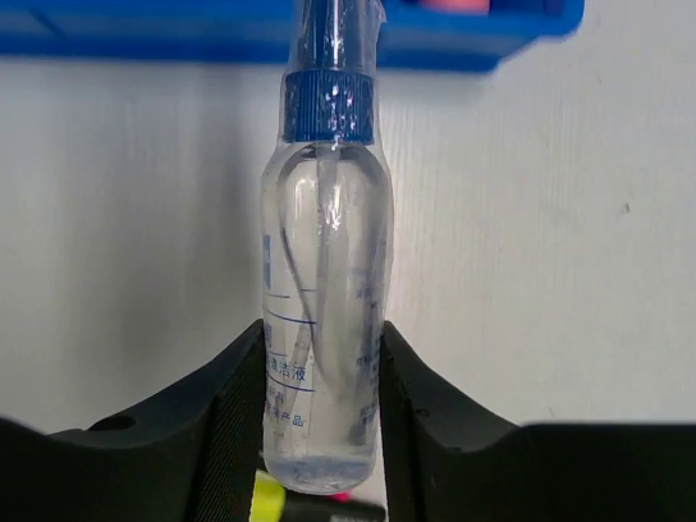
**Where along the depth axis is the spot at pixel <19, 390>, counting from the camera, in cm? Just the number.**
30

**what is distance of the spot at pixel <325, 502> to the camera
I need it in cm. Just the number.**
32

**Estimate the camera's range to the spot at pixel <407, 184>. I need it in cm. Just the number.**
32

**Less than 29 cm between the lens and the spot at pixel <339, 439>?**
yes

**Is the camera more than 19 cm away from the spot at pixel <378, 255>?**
no

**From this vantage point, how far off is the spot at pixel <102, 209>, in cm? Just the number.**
29

